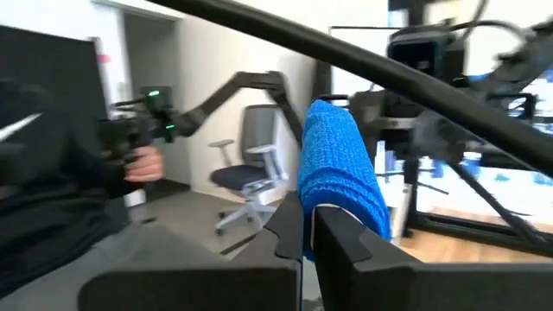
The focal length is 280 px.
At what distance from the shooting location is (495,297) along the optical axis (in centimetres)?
3.6

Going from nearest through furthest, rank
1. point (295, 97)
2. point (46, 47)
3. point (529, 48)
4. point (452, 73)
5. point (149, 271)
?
point (149, 271) → point (452, 73) → point (529, 48) → point (46, 47) → point (295, 97)

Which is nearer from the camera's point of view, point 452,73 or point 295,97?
point 452,73

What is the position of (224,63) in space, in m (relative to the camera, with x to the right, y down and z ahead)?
(-0.599, -0.963, 2.892)

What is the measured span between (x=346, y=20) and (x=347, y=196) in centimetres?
290.8

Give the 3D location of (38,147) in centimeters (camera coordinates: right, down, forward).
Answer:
(-45.3, -1.7, 51.4)

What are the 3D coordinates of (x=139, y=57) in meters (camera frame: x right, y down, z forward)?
(-1.672, -1.161, 3.254)

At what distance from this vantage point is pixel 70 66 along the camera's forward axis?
70.77 inches

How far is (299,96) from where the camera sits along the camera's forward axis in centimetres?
285.8

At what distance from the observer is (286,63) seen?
8.641 ft

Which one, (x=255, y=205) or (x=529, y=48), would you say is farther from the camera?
(x=255, y=205)

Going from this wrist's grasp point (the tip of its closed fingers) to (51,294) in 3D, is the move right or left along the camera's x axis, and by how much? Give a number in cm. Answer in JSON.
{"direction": "left", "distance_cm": 41.8}

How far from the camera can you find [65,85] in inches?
69.50

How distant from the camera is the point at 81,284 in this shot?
0.525m

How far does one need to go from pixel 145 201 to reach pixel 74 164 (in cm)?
303.1

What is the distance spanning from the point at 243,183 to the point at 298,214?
7.259ft

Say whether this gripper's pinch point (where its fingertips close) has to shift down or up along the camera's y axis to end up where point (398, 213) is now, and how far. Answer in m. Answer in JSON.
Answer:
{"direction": "down", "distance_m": 0.107}

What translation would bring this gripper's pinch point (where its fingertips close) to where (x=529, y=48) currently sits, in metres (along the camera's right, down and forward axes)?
(0.297, -0.152, 0.236)

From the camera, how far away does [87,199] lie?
609mm

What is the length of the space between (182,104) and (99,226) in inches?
112.99

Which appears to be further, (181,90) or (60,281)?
(181,90)

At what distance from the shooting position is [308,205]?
9.1 centimetres

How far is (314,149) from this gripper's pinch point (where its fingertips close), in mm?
22

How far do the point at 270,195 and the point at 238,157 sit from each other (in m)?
0.574

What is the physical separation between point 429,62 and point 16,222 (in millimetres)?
693

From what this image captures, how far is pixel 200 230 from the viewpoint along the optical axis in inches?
98.33

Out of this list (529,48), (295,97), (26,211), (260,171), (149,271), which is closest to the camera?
(149,271)
